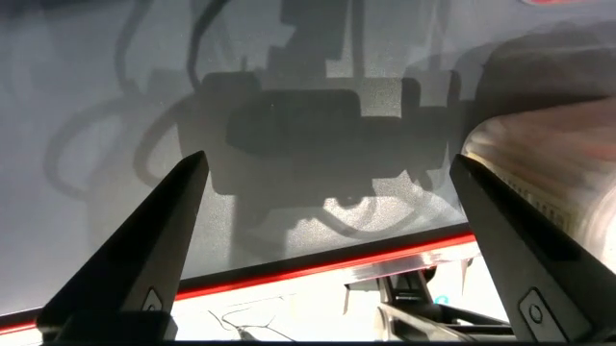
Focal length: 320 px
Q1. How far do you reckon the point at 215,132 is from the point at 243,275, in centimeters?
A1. Approximately 7.6 centimeters.

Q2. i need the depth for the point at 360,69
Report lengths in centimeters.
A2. Approximately 13.8 centimeters.

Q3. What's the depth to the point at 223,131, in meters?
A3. Approximately 0.146 meters.

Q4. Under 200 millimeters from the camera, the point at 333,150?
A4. Yes.

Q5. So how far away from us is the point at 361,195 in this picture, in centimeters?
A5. Approximately 15.6 centimeters.

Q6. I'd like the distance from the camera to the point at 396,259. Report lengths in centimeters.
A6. Approximately 16.7 centimeters.

